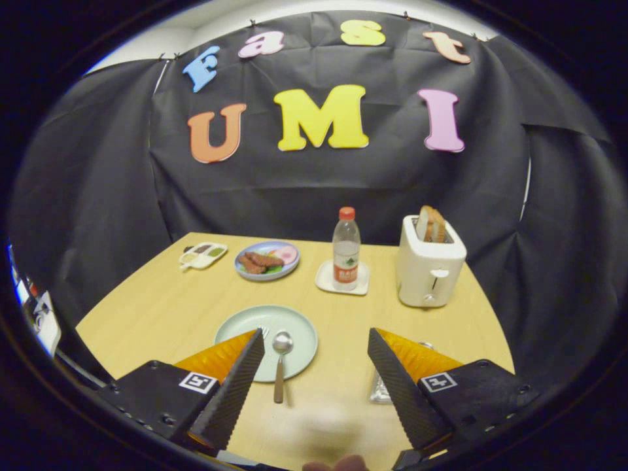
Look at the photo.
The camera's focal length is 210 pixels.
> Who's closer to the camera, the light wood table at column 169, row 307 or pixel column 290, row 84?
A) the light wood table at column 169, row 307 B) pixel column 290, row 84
A
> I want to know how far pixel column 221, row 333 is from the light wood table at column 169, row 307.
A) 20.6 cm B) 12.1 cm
A
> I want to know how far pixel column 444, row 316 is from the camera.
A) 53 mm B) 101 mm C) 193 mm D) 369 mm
D
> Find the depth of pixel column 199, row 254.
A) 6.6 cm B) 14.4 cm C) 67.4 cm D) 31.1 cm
C
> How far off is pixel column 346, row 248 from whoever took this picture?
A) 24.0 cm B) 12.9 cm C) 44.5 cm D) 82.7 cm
C
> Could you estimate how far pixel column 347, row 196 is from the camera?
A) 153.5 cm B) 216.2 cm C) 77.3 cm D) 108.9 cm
C
